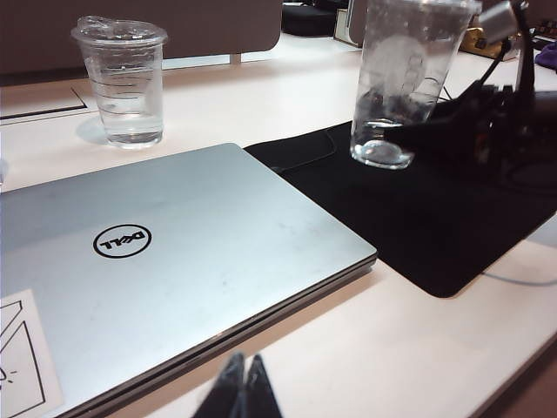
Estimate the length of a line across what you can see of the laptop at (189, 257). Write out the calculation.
Real size ≈ 22.4 cm
Edges: (36, 309), (326, 212)
Size in the image = √((326 - 36)² + (309 - 212)²) = 306 px
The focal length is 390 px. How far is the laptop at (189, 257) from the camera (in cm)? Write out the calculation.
Distance = focal length · real size / size in the image = 390 · 22.4 / 306 = 28.5 cm
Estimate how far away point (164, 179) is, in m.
0.377
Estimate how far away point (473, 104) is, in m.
0.316
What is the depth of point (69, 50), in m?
0.625
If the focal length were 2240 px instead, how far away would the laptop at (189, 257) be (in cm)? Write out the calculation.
Distance = focal length · real size / size in the image = 2240 · 22.4 / 306 = 164.0 cm
